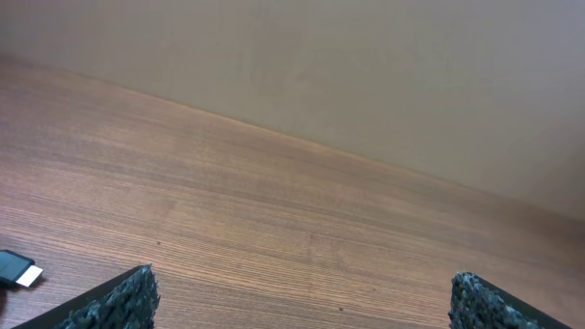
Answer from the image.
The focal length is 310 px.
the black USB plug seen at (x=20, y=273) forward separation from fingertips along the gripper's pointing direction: 0.10 metres
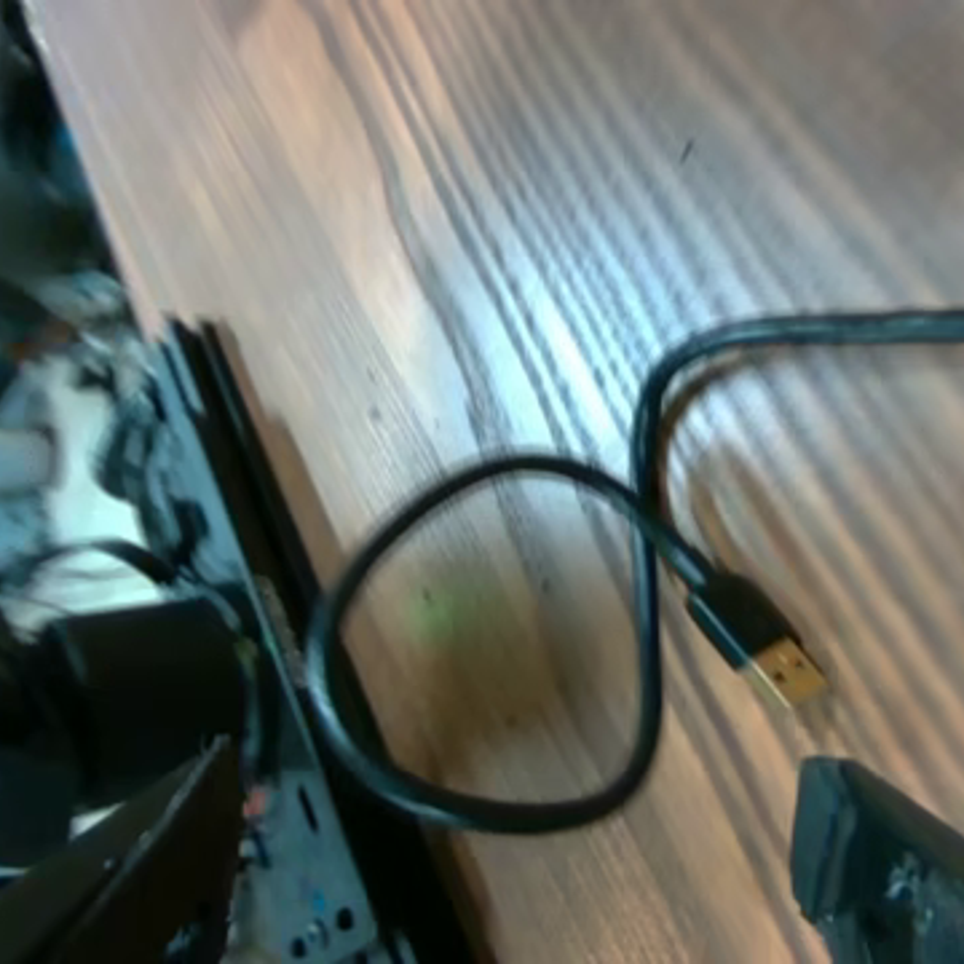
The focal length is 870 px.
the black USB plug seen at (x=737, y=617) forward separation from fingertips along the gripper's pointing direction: 0.08 metres
